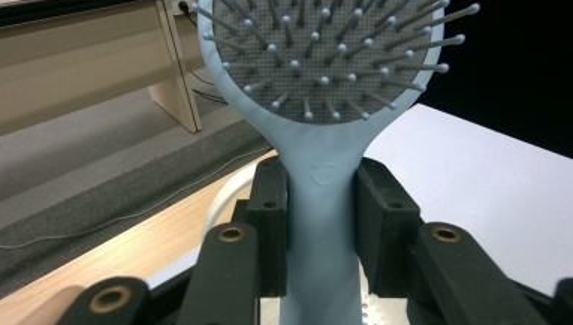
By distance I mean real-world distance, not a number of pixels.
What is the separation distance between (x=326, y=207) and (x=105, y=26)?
1.576 metres

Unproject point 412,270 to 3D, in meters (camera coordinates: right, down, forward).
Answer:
(0.029, 0.025, 0.075)

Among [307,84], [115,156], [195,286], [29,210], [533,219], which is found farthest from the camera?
[115,156]

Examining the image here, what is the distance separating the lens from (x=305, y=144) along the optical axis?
0.090m

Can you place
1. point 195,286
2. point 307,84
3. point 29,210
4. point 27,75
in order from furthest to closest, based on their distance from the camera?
point 29,210, point 27,75, point 307,84, point 195,286

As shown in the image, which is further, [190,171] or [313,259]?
[190,171]

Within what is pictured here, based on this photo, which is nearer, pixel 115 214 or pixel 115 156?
pixel 115 214

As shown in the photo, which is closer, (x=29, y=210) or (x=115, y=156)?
(x=29, y=210)

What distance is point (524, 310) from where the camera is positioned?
50mm

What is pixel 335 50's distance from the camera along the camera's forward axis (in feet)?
0.269

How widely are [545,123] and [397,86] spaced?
914 millimetres

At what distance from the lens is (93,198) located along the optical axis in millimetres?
1467

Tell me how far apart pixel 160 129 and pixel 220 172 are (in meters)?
0.584

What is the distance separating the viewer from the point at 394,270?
0.079 metres

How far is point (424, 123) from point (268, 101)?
0.480 meters

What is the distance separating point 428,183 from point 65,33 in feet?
4.795

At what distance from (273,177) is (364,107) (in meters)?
0.032

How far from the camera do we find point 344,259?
95 mm

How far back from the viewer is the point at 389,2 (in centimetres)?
8.2

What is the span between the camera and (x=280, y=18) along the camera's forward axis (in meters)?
0.083

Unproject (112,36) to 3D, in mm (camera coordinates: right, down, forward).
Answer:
(-740, -537, 1376)

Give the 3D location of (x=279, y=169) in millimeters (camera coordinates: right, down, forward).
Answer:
(-2, 2, 97)

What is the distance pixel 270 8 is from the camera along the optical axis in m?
0.079
